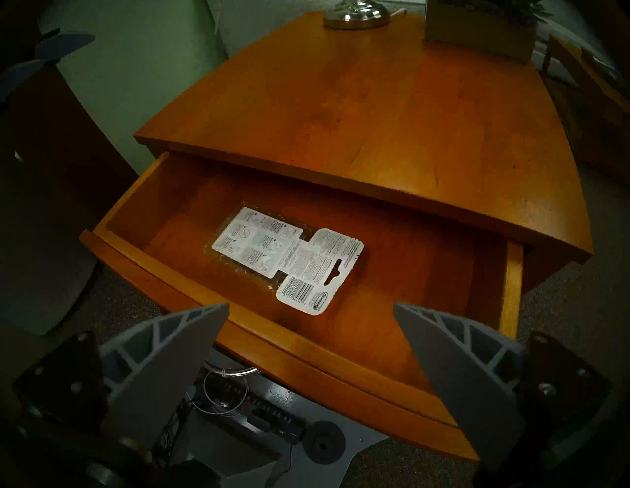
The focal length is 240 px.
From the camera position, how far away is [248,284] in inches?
11.09

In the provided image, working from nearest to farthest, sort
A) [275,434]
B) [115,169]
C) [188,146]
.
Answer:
[188,146] → [275,434] → [115,169]

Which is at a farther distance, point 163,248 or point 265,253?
point 163,248

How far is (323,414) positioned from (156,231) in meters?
0.542

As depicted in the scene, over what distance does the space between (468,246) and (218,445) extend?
2.055 ft

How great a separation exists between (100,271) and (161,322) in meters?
1.309

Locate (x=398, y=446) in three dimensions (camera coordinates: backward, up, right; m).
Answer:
(-0.542, -0.538, 0.230)

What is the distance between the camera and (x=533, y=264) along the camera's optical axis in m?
0.189

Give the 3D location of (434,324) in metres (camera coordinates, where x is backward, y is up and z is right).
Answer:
(-0.077, -0.028, 0.042)

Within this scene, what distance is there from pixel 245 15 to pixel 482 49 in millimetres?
735

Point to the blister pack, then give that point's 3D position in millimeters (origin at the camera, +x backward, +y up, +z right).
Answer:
(286,262), at (-258, -22, -27)

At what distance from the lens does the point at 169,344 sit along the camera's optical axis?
6.7cm

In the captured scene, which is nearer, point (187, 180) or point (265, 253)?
point (265, 253)

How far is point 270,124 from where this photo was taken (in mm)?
273

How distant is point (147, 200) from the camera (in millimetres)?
314

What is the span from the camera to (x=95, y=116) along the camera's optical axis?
50.3 cm

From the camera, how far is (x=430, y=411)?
0.133m

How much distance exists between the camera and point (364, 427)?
509mm
